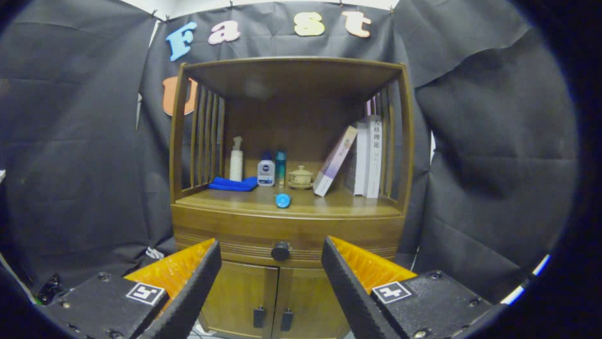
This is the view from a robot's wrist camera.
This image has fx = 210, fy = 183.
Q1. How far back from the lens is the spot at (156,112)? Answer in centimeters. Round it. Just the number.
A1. 100

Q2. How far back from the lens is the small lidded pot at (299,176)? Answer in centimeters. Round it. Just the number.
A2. 70

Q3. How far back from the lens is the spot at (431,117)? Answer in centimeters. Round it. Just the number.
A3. 91

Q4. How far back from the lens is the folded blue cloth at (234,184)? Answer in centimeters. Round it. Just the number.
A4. 63

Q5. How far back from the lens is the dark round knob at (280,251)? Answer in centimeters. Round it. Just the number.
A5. 41

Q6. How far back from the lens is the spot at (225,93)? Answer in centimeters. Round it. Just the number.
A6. 65

